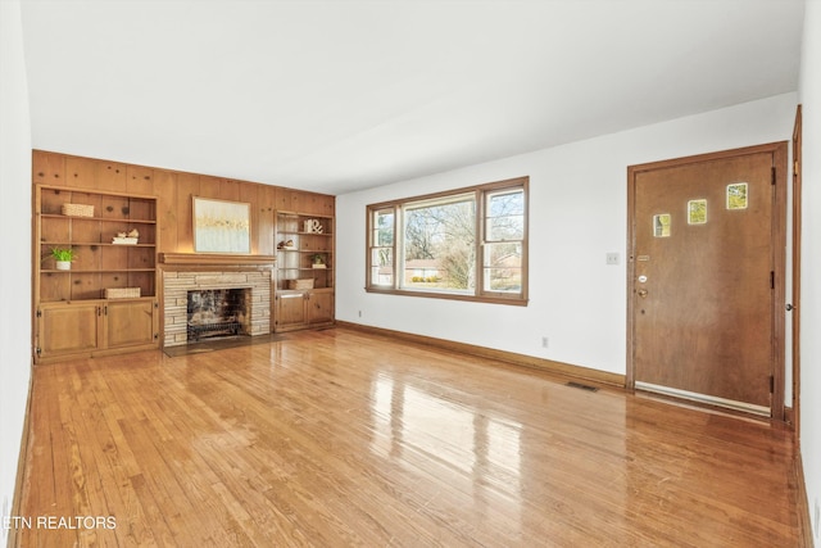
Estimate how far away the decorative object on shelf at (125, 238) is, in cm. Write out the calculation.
Endpoints: (111, 238), (138, 238)
Actual span ≈ 37.6 cm
Span in the image = 138 − 111 = 27 px
Focal length ≈ 400 px
Distance = focal length × actual span ÷ span in the image = 400 × 37.6 ÷ 27 = 557.0 cm
